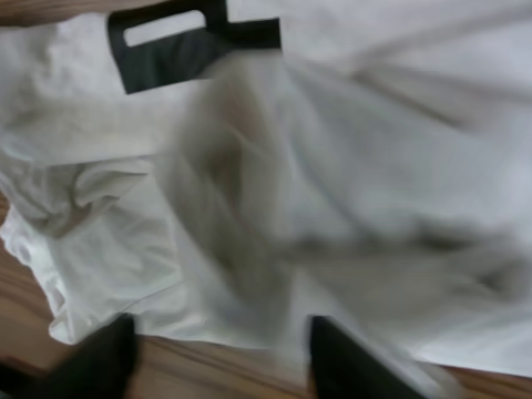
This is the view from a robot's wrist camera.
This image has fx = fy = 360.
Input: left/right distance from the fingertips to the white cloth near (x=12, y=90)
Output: Left 122 mm.
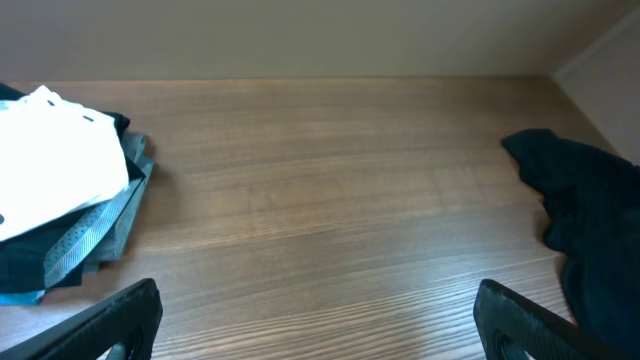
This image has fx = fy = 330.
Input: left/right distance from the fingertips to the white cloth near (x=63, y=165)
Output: Left 307 mm.
